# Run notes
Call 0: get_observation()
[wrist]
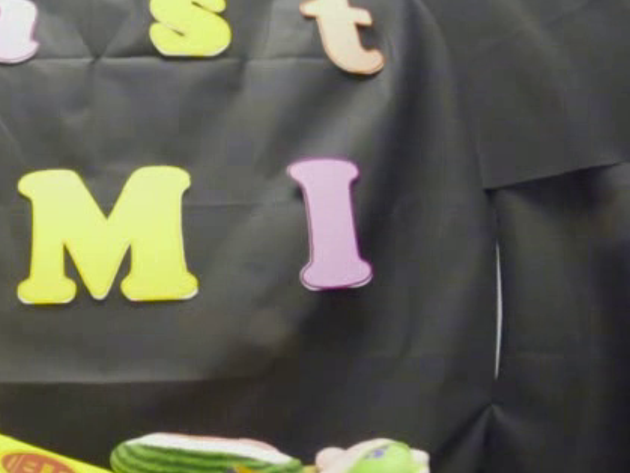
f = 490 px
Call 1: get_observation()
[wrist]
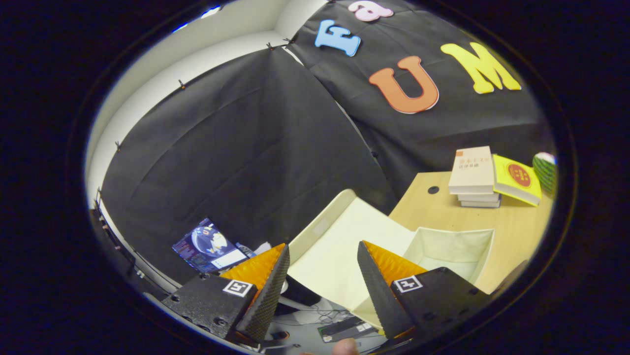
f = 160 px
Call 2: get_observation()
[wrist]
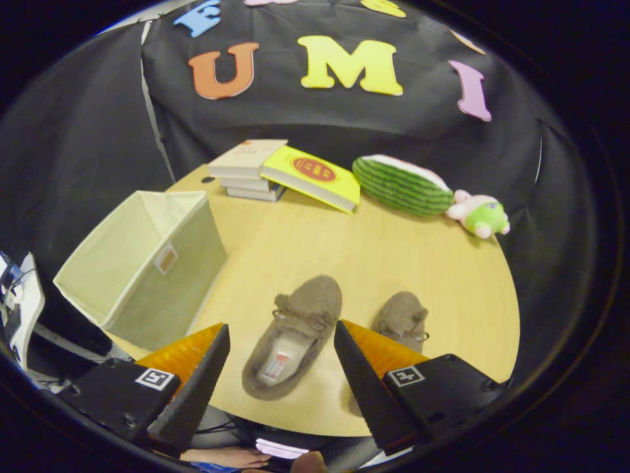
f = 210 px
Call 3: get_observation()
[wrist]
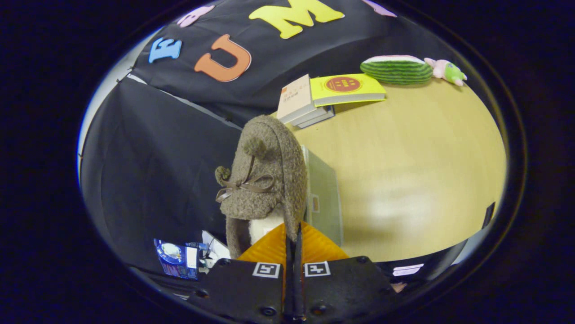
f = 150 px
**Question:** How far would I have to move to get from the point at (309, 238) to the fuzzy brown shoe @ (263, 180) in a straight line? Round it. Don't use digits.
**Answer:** eight centimetres

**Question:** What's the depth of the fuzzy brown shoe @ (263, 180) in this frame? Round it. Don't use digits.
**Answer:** fourteen centimetres

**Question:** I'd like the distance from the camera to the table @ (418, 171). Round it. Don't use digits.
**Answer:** twenty-seven centimetres

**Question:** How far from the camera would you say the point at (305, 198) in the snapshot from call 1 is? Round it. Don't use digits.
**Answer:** ninety-five centimetres

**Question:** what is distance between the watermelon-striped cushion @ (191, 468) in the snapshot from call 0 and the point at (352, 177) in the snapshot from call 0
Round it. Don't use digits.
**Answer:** seventy-eight centimetres

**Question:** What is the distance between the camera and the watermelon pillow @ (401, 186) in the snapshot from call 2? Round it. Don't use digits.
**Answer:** fifty-two centimetres

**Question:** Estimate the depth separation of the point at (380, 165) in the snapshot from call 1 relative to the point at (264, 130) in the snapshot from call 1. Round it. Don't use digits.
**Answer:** eighteen centimetres

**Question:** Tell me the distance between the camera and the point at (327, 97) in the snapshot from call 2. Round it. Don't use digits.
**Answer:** sixty-three centimetres

